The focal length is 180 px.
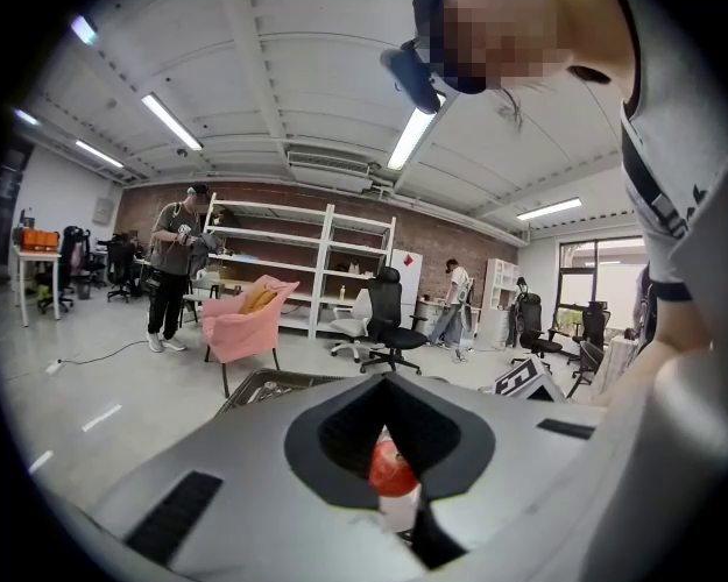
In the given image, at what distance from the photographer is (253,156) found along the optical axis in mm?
2082

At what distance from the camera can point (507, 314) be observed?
2484 millimetres

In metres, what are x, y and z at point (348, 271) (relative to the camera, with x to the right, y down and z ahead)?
(-0.215, -0.273, 2.457)

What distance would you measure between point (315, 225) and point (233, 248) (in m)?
1.415

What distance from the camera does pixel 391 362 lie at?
63.89 inches

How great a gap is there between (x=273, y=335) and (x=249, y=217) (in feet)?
7.661

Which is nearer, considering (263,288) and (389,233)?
(263,288)

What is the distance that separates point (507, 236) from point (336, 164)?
347.6 cm

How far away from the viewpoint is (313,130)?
5.444ft

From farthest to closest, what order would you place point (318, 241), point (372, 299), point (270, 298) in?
point (318, 241)
point (372, 299)
point (270, 298)

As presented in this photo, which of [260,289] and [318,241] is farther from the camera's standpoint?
[318,241]

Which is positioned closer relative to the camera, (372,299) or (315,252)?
(372,299)

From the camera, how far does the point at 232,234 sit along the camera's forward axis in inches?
87.05

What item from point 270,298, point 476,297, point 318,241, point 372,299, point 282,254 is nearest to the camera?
point 270,298

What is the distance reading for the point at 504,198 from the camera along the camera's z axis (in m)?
2.123

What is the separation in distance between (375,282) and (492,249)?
2.974m

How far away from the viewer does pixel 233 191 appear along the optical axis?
241.8cm

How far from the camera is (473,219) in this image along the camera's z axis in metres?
2.661

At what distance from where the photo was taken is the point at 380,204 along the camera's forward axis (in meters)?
2.818

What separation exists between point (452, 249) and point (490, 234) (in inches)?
41.18

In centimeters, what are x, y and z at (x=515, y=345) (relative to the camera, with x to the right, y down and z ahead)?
(265.5, 98.5, 238.3)

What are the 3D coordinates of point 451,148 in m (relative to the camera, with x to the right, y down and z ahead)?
(1.032, -1.739, 1.593)

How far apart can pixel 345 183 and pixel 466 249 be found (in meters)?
2.538
